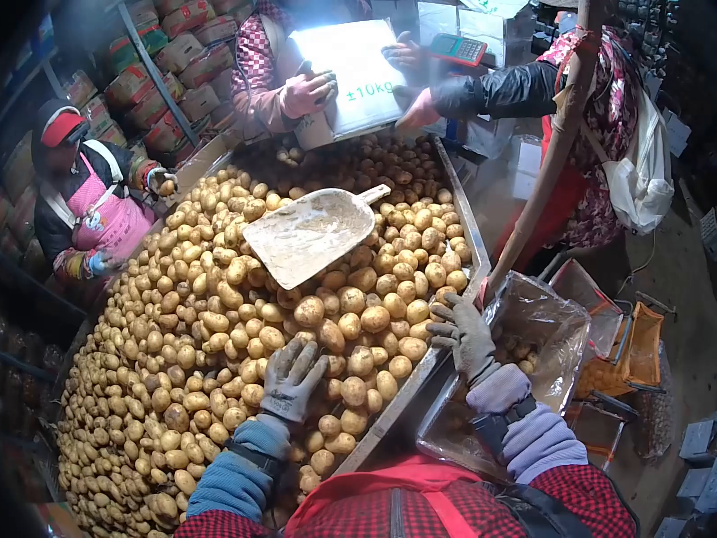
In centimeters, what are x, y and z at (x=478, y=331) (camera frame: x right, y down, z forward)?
(18.6, 9.7, 39.3)

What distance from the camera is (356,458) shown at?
1.300ft

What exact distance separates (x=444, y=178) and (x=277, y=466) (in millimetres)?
793

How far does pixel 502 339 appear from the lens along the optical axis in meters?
0.694

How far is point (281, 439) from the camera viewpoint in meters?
0.365

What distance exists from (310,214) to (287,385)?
1.175 ft

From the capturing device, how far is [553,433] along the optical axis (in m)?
0.273

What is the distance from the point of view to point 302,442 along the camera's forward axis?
46.8 cm

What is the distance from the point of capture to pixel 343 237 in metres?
0.585

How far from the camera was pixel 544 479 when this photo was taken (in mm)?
202

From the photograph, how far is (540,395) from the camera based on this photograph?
1.524 ft

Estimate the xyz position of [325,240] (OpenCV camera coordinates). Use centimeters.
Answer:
(-7.0, -6.0, 57.9)

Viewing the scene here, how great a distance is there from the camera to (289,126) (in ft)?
1.870

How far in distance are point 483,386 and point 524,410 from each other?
79 mm

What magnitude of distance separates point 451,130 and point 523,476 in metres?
1.486

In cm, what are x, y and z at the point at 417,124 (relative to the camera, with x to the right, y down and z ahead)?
(13.4, -34.1, 57.2)

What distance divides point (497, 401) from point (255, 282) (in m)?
0.501

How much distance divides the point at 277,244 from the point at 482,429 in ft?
1.604
